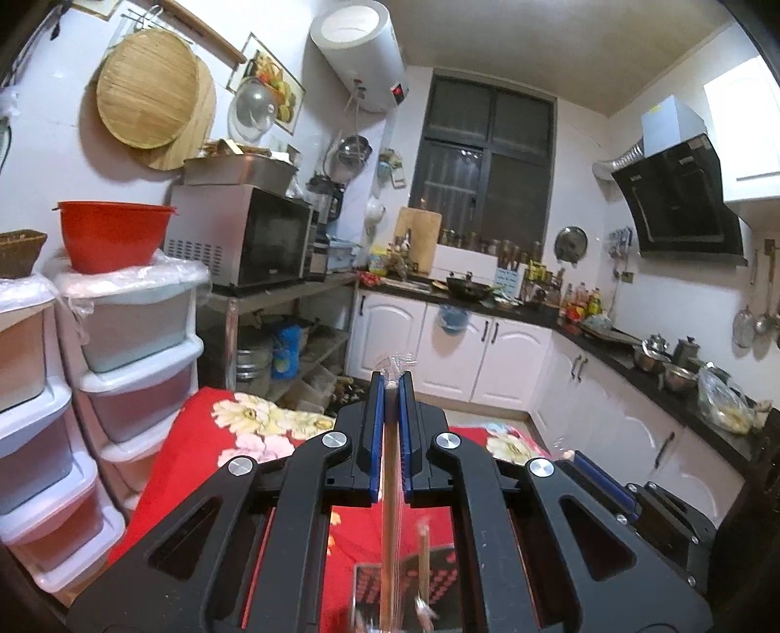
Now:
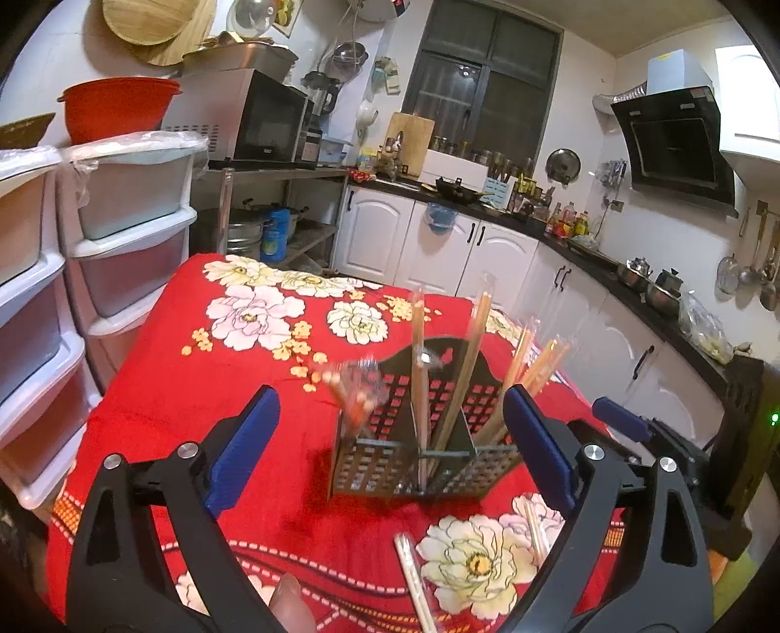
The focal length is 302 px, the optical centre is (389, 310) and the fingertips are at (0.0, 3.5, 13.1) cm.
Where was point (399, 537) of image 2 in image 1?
out of view
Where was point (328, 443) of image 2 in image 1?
[344, 604]
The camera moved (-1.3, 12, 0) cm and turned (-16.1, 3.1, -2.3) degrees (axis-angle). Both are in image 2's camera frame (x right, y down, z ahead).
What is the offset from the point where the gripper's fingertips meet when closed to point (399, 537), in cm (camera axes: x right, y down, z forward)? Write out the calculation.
Same point in image 1: out of view, so can't triangulate
Depth by eye ~ 22.0 cm
Right of the camera ~ 1.0 cm
Down from the camera ~ 21.0 cm
Offset = (right, down, depth) - fingertips = (1.0, 21.0, 22.0) - (0.0, 3.5, 13.1) = (1.0, 17.5, 8.9) cm
Between the fingers? no
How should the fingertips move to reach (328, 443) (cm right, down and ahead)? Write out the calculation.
Same point in image 1: (344, 604)
Lens distortion: too large to triangulate
Depth by eye ~ 30.3 cm
Right of the camera ~ -6.7 cm
Down from the camera ~ 14.6 cm
Offset = (right, down, depth) - fingertips = (-6.7, 14.6, 30.3) - (0.0, 3.5, 13.1) = (-6.7, 11.1, 17.2) cm
Between the fingers? no
